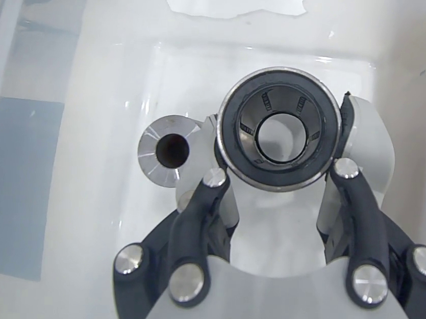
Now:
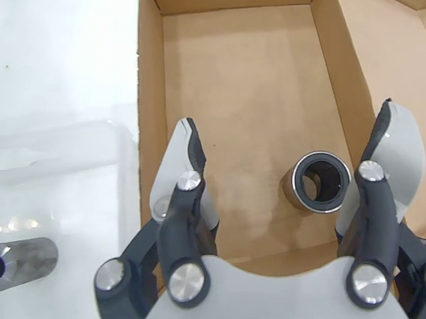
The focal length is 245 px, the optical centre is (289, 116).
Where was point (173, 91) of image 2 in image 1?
out of view
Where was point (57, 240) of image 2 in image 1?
hidden
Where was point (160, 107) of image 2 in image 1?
out of view
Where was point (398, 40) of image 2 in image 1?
out of view
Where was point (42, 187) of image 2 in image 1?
[225, 60]
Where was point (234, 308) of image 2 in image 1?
on the gripper
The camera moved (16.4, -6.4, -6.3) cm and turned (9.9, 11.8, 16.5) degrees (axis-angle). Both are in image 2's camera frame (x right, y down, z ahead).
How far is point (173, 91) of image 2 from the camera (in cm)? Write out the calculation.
Same point in image 1: out of view, so can't triangulate
Depth ≈ 28.4 cm
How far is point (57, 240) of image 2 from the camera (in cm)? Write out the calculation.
Same point in image 1: hidden, so can't triangulate
Depth ≈ 22.5 cm
